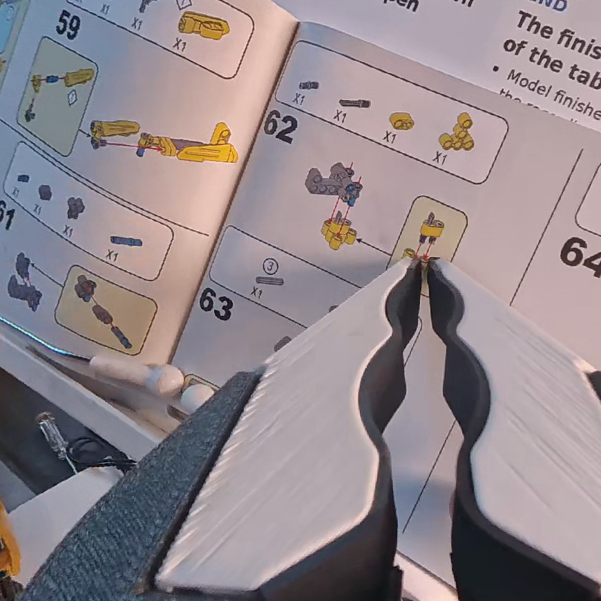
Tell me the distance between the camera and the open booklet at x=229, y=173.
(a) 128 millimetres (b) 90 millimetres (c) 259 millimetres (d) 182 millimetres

d

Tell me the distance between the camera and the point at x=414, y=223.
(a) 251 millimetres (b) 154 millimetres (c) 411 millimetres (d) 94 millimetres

b

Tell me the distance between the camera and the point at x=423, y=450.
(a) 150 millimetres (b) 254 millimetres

a

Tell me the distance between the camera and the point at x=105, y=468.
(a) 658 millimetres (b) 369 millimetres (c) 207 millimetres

b

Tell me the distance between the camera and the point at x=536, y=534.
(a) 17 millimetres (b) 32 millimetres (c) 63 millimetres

c

